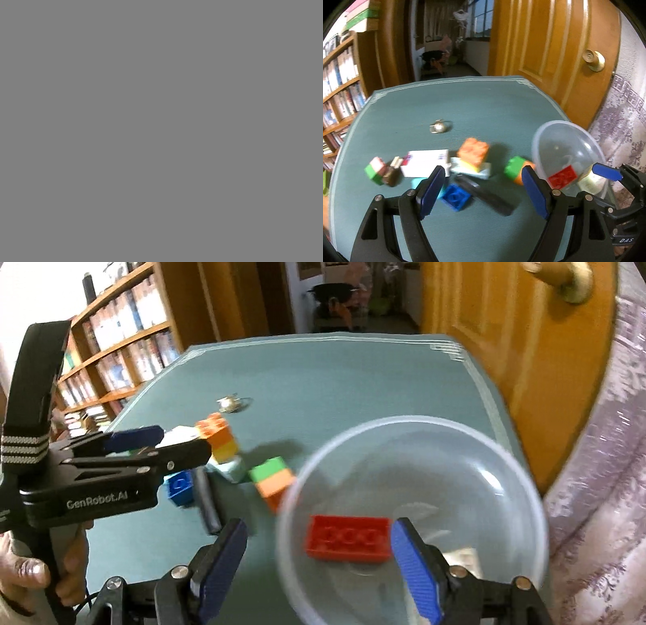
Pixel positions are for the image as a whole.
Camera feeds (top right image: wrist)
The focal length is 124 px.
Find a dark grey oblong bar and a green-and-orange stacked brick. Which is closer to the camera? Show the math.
Dark grey oblong bar: pixel (486, 194), depth ≈ 16.1 cm
Green-and-orange stacked brick: pixel (516, 169), depth ≈ 18.8 cm
Comparison: 16.1 < 18.8
Closer: dark grey oblong bar
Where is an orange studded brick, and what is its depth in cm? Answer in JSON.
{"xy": [473, 152], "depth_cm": 16.4}
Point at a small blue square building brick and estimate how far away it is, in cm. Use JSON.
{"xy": [455, 198], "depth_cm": 15.9}
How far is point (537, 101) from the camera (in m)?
0.411
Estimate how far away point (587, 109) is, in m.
0.310
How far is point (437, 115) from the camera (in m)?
0.306
